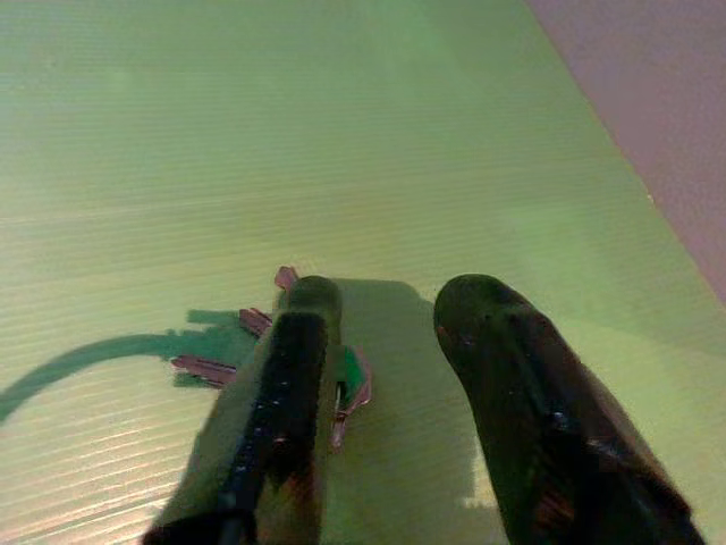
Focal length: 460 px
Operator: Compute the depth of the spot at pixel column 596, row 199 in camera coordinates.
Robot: 7.8 in from the camera.
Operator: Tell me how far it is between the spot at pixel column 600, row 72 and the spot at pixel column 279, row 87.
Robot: 6.2 in or so.
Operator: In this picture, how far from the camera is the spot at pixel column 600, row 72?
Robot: About 8.7 in.
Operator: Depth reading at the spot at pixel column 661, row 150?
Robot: The depth is 7.9 in.
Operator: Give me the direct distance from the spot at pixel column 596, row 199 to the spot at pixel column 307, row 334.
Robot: Close to 6.7 in.
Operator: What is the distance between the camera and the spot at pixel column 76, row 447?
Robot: 4.4 in or so.
